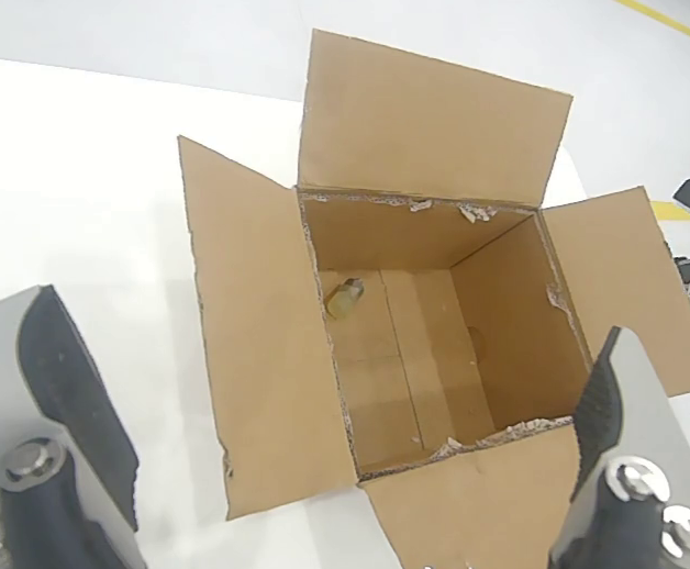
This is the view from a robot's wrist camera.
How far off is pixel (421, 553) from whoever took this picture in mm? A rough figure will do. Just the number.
331
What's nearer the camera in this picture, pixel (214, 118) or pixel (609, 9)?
pixel (214, 118)
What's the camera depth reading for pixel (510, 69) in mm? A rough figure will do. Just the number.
2248
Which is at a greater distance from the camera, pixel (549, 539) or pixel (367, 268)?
pixel (367, 268)
